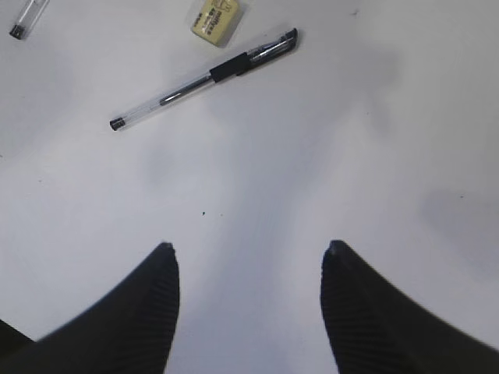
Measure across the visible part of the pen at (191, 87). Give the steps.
True span ≈ 14.9 cm
Edges: (111, 126), (297, 37)
Apparent span = √((297 − 111)² + (126 − 37)²) = 206 px
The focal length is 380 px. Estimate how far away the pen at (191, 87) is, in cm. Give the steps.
Depth = focal length × true span / apparent span = 380 × 14.9 / 206 = 27.5 cm
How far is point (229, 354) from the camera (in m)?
0.293
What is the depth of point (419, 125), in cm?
27.5
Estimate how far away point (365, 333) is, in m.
0.082
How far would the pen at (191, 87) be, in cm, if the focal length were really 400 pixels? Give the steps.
Depth = focal length × true span / apparent span = 400 × 14.9 / 206 = 28.9 cm
